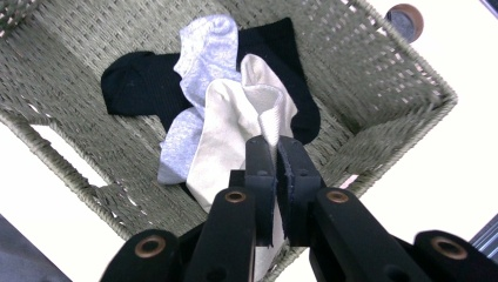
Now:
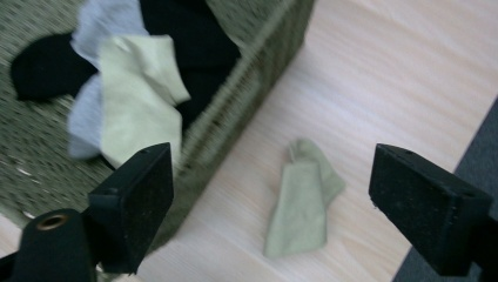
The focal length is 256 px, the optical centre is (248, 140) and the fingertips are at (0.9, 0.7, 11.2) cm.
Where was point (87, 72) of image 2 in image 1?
[180, 103]
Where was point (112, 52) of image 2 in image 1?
[216, 101]
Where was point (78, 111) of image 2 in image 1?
[172, 143]
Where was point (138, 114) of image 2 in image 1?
[226, 159]
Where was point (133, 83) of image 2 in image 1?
[229, 133]
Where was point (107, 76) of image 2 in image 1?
[209, 125]
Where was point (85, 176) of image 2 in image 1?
[168, 201]
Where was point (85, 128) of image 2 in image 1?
[175, 160]
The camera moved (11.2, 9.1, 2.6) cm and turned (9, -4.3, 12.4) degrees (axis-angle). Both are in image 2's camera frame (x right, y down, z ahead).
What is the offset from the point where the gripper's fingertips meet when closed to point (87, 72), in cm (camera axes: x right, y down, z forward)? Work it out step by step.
Match in image 1: (180, 103)
Lens distortion: small
With the camera's turn undone = (180, 103) rotated by (-9, 4.3, -12.4) degrees = (199, 156)
Disparity in x = 199 − 87 = 112 px
Pixels from centre = 199 − 248 = -49 px
Depth = (focal length × move right − pixels from centre × move ahead) / disparity = (256 × 11.2 − (-49) × 2.6) / 112 = (2867.2 − (-127.4)) / 112 = 2994.6 / 112 = 26.7 cm
Right of the camera ≈ -16.9 cm
Down from the camera ≈ -7.2 cm
From the fingertips = (right, down, depth) − fingertips = (-16.9, -7.2, 26.7) − (0.9, 0.7, 11.2) = (-17.8, -7.9, 15.5) cm
Is that point where the fingertips would close? no
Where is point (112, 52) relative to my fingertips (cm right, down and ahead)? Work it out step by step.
Match in image 1: (216, 101)
Lens distortion: small
With the camera's turn undone = (216, 101) rotated by (-9, 4.3, -12.4) degrees = (232, 147)
Disparity in x = 232 − 112 = 120 px
Pixels from centre = 232 − 248 = -16 px
Depth = (focal length × move right − pixels from centre × move ahead) / disparity = (256 × 11.2 − (-16) × 2.6) / 120 = (2867.2 − (-41.6)) / 120 = 2908.8 / 120 = 24.2 cm
Right of the camera ≈ -13.0 cm
Down from the camera ≈ -8.4 cm
From the fingertips = (right, down, depth) − fingertips = (-13.0, -8.4, 24.2) − (0.9, 0.7, 11.2) = (-13.9, -9.1, 13.0) cm
Is that point where the fingertips would close? no
